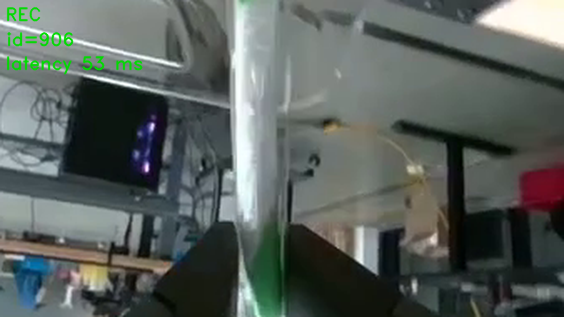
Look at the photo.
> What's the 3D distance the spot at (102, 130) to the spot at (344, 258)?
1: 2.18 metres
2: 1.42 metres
1
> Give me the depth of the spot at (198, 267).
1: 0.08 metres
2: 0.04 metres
1
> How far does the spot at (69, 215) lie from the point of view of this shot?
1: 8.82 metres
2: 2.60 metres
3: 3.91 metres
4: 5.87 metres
2
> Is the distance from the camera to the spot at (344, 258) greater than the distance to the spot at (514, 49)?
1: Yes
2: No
2
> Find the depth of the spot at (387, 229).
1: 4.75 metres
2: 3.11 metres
1
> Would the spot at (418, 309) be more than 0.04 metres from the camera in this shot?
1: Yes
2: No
1
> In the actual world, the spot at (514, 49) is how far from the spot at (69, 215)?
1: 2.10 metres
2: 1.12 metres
1
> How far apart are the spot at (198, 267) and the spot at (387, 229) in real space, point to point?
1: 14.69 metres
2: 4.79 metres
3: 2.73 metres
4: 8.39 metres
2
